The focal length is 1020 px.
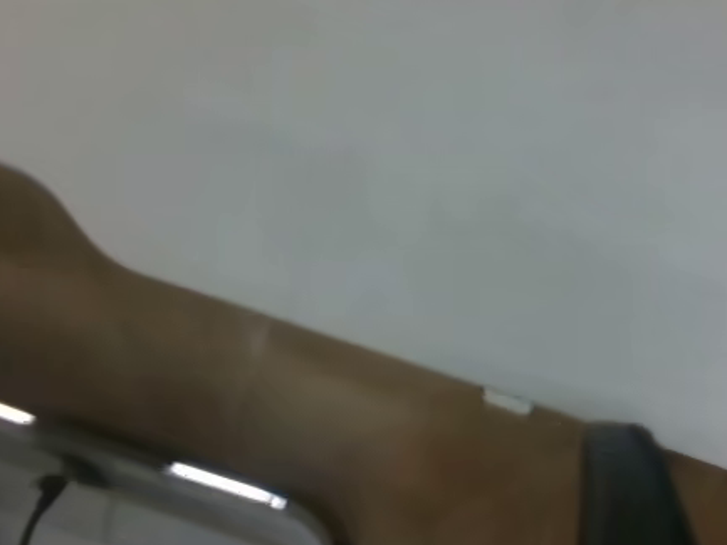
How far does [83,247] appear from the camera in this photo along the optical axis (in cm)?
41.5

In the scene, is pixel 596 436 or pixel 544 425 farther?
pixel 544 425

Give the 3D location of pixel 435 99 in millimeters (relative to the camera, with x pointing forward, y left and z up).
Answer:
(418, -30, 71)

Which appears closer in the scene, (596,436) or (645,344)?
(596,436)

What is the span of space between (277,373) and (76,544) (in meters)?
0.101

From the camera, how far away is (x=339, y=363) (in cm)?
41.1

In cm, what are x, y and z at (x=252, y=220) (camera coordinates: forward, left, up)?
(41.4, 4.5, 2.1)

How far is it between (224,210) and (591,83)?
0.160 metres

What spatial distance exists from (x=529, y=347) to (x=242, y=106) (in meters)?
0.153

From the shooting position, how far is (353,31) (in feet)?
1.386

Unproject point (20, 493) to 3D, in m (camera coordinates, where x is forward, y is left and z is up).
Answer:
(0.409, 0.134, -0.087)

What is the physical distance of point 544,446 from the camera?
0.410m

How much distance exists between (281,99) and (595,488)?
0.329 m

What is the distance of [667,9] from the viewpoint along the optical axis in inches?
16.55

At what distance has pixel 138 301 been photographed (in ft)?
1.353

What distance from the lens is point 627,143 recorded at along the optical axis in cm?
41.5

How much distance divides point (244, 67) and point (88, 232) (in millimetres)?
92

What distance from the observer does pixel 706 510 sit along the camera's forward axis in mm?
409

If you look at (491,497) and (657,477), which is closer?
(657,477)

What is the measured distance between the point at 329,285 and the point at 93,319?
0.314ft

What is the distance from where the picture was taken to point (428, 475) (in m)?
0.413
